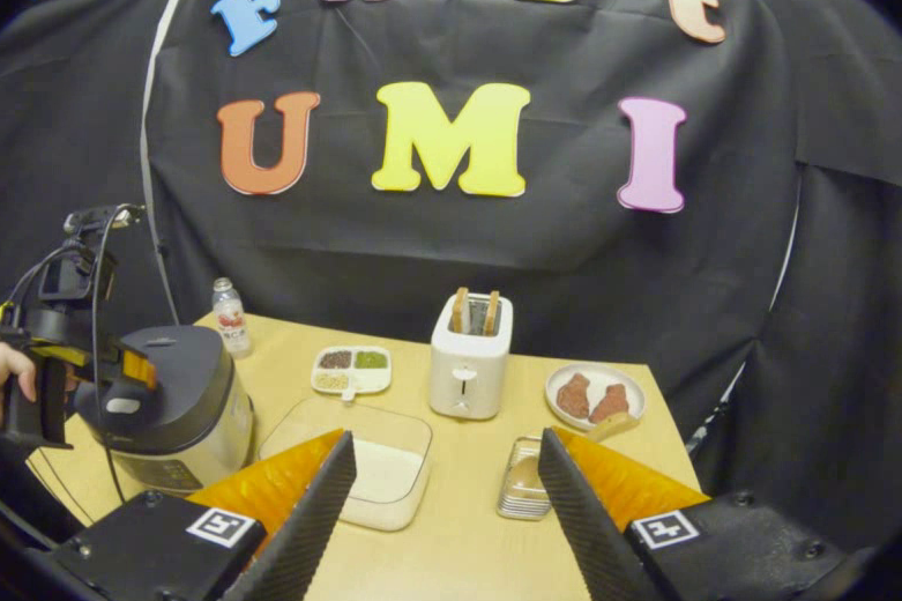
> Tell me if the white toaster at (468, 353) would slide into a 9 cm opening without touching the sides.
no
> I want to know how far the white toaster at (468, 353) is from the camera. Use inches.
The camera is 22.0 in from the white toaster at (468, 353).
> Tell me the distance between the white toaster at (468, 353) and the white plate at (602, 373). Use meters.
Best guess: 0.340 m.
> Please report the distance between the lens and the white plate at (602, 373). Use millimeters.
I'd say 710 mm.
